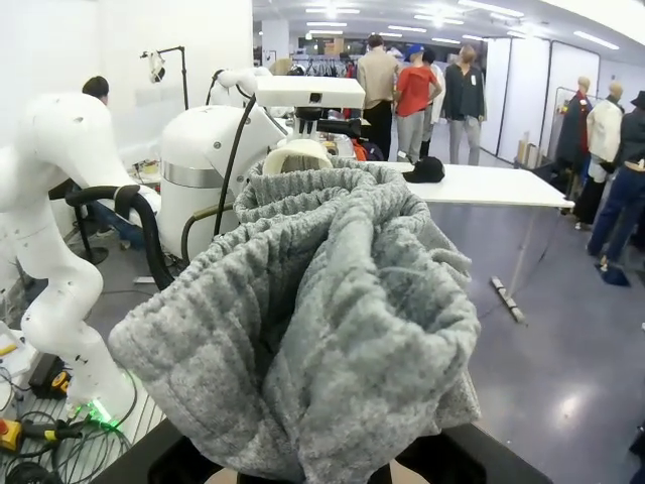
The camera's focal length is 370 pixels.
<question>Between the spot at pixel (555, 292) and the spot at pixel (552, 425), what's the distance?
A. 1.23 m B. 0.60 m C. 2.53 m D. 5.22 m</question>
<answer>A. 1.23 m</answer>
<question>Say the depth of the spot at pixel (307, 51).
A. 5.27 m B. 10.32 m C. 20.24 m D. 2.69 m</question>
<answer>A. 5.27 m</answer>
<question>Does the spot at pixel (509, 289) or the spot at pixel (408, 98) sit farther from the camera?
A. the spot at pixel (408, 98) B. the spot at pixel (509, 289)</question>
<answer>A. the spot at pixel (408, 98)</answer>
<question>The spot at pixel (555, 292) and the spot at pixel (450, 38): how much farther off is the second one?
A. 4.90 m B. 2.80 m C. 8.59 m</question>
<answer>B. 2.80 m</answer>
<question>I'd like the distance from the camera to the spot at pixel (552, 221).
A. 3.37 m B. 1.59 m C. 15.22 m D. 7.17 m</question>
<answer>A. 3.37 m</answer>
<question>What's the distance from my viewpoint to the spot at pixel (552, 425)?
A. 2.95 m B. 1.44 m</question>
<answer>B. 1.44 m</answer>
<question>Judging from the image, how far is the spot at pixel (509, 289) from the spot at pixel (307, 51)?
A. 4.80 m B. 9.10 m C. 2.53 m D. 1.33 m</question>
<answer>A. 4.80 m</answer>
